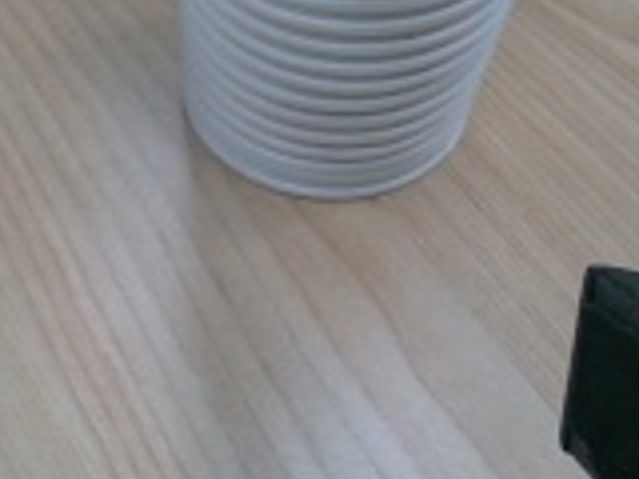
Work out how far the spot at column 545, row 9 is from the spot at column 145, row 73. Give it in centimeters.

About 11.0 centimeters

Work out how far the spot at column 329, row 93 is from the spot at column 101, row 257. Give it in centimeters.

About 6.4 centimeters

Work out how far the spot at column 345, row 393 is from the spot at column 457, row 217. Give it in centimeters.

About 5.2 centimeters

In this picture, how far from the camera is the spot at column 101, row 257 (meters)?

About 0.195 meters

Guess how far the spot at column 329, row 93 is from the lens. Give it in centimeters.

About 17.9 centimeters

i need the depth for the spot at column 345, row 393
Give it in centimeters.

About 18.4 centimeters

